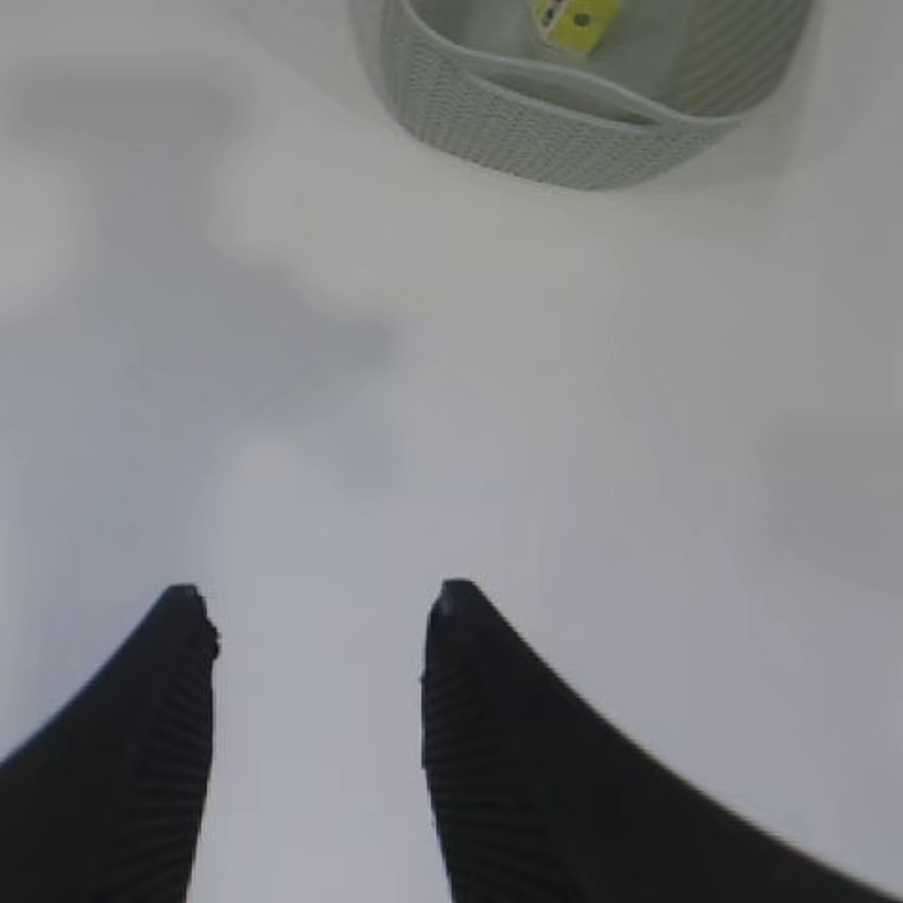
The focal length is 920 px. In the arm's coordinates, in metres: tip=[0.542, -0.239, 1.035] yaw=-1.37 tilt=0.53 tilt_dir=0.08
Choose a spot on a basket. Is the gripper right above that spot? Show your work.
Basket: at (681, 70)
Where the gripper would land: (259, 541)
Error right in the picture ≈ 0.183 m
Error up in the picture ≈ 0.204 m
Picture right, in the arm's axes = (cos(yaw), sin(yaw)) = (cos(-1.37), sin(-1.37)) = (0.199, -0.980)
Picture up, in the arm's axes = (-sin(yaw), cos(yaw)) = (0.980, 0.199)
Move = error right × picture right + error up × picture up = 0.183 × (0.199, -0.980) + 0.204 × (0.980, 0.199) = (0.236, -0.139) m
New position = tip + move = (0.542, -0.239) + (0.236, -0.139) = (0.778, -0.378) m
Distance to move = √(0.236² + (-0.139)²) = 0.274 m
Lined up (within 0.02 m)? 0.274 ≥ 0.02, so no
